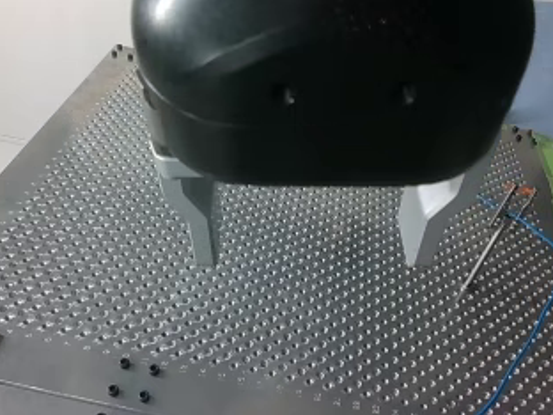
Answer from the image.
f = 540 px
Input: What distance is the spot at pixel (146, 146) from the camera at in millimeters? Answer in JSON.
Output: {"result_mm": 821}
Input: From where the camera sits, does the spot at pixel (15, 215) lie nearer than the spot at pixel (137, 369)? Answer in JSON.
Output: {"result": false}
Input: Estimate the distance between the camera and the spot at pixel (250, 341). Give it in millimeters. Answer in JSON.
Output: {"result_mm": 580}
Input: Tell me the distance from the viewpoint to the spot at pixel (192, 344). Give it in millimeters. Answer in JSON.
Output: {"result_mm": 565}
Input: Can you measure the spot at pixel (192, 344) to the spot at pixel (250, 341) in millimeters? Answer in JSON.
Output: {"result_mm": 63}
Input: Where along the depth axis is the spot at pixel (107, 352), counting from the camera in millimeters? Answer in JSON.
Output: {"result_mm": 543}
